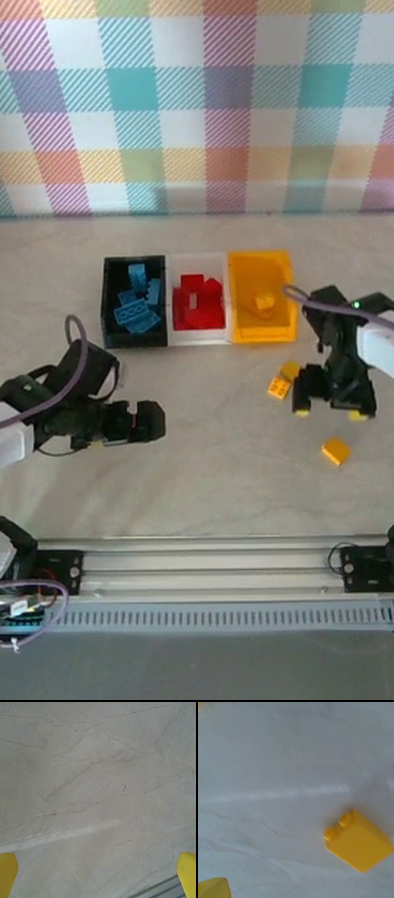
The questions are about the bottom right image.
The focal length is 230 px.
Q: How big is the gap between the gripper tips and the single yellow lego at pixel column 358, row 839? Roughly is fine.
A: 3 inches
